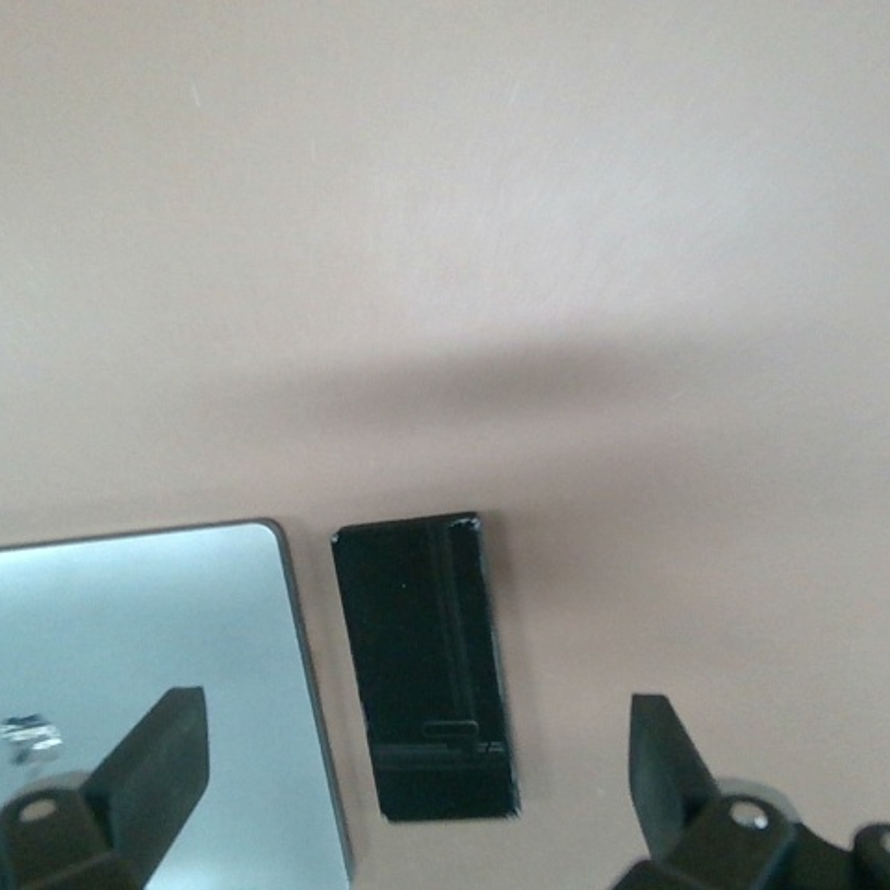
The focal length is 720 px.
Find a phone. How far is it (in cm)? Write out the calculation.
Pixel: (414, 779)
Endpoints: (358, 681), (497, 662)
Size in the image = sqrt((497 - 358)^2 + (681 - 662)^2) = 140 px
Actual size: about 6.9 cm
Distance from the camera = focal length * actual size / size in the image = 720 * 6.9 / 140 = 35.5 cm
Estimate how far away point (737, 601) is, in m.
0.328
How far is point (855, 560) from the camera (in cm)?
32.0
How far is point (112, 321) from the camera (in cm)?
32.7
